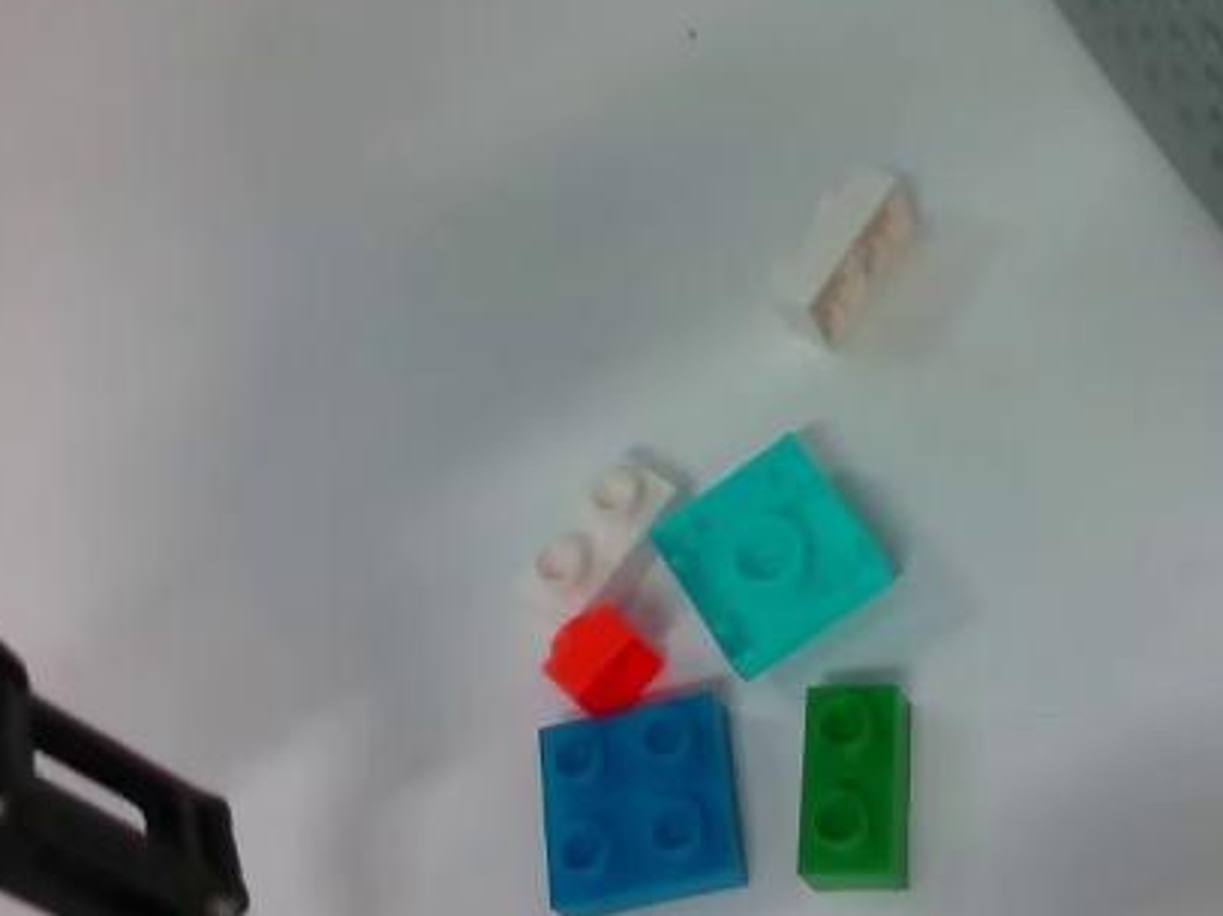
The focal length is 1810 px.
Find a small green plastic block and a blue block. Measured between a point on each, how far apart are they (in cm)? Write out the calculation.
Small green plastic block: pixel (857, 722), depth ~ 29.4 cm
Blue block: pixel (638, 785), depth ~ 30.0 cm
Gap in the image plane ~ 3.8 cm
Depth gap = 30.0 - 29.4 = 0.6 cm
Distance = sqrt(gap in the image plane**2 + depth gap**2) = sqrt(3.8**2 + 0.6**2) = 3.8 cm
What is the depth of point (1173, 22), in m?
0.28
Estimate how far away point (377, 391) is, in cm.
36.6
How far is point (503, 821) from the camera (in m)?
0.32
